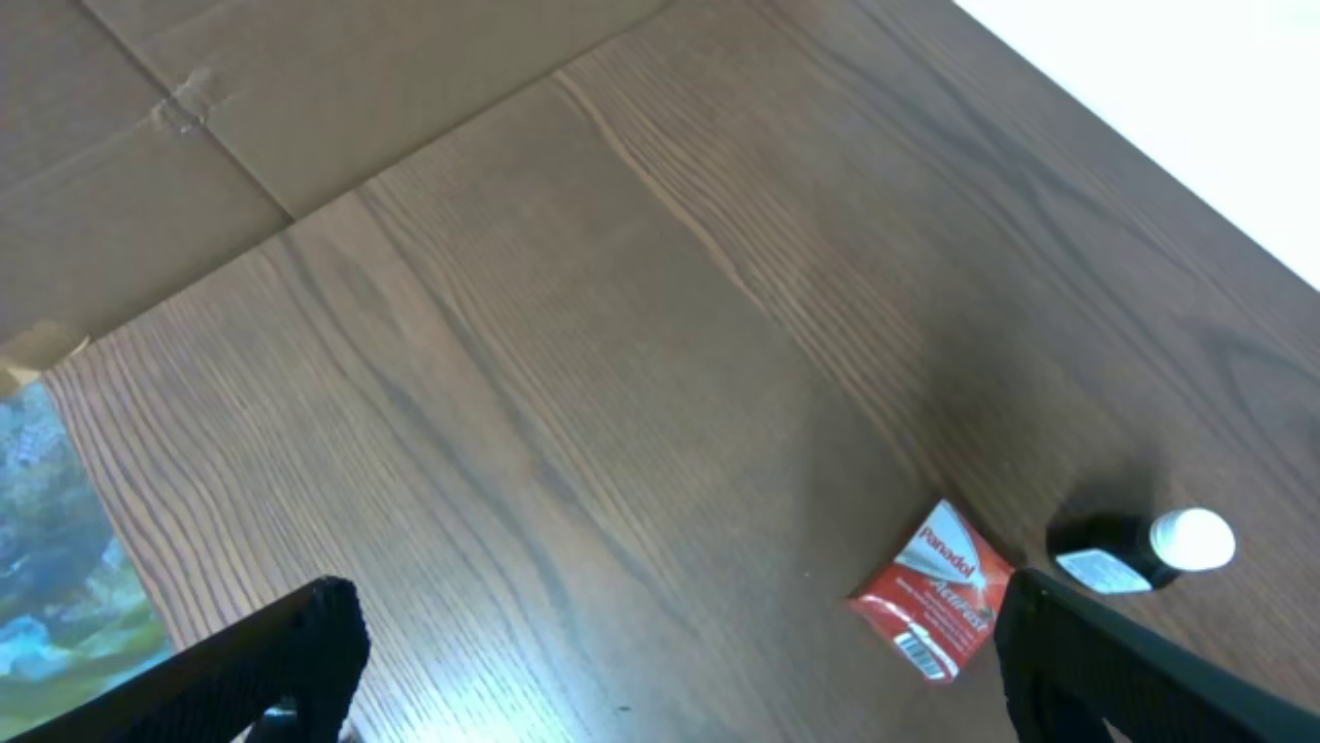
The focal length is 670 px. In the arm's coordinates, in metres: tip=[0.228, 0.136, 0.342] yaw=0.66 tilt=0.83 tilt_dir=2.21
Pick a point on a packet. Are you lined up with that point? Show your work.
Packet: pixel (933, 589)
Going straight down, the gripper lands at: (645, 629)
Offset right in the picture: about 0.172 m
Offset up in the picture: about 0.024 m
Picture right, in the arm's axes = (cos(yaw), sin(yaw)) = (cos(0.66), sin(0.66)) = (0.790, 0.613)
Picture up, in the arm's axes = (-sin(yaw), cos(yaw)) = (-0.613, 0.790)
Move = offset right * picture right + offset up * picture up = 0.172 * (0.790, 0.613) + 0.024 * (-0.613, 0.790) = (0.121, 0.124) m
Goal = tip + move = (0.228, 0.136) + (0.121, 0.124) = (0.349, 0.260) m
Distance to move = sqrt(0.121^2 + 0.124^2) = 0.173 m
Lined up (within 0.02 m)? 0.173 >= 0.02, so no
